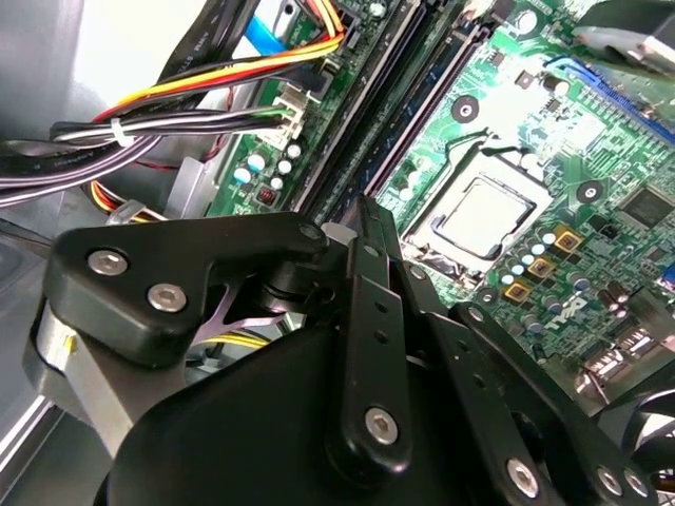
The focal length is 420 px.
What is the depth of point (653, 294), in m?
0.23
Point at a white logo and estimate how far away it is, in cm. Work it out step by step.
Location: (577, 305)
Edge pixels: (550, 328), (583, 299)
Apparent span = √((583 − 550)² + (328 − 299)²) = 44 px
True span ≈ 2.5 cm
Distance from the camera = focal length × true span ÷ apparent span = 420 × 2.5 ÷ 44 = 23.9 cm
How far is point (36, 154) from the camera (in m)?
0.14
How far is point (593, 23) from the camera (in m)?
0.13
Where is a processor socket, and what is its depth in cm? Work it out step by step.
Location: (477, 213)
Edge pixels: (430, 266), (519, 166)
Apparent span = √((519 − 430)² + (266 − 166)²) = 134 px
True span ≈ 6.6 cm
Distance from the camera = focal length × true span ÷ apparent span = 420 × 6.6 ÷ 134 = 20.7 cm
